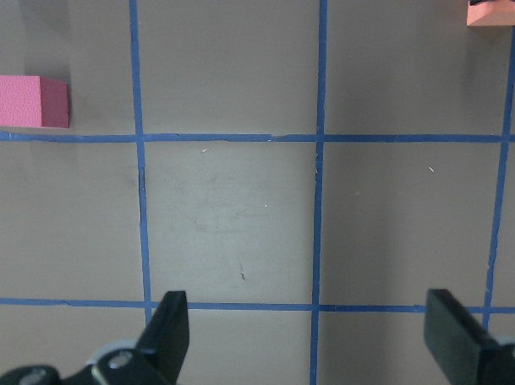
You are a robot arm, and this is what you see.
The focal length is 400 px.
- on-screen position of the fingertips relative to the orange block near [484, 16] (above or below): below
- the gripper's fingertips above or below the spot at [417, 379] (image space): above
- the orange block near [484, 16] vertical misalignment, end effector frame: 19 cm up
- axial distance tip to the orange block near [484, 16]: 34 cm
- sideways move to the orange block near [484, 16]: 22 cm to the right
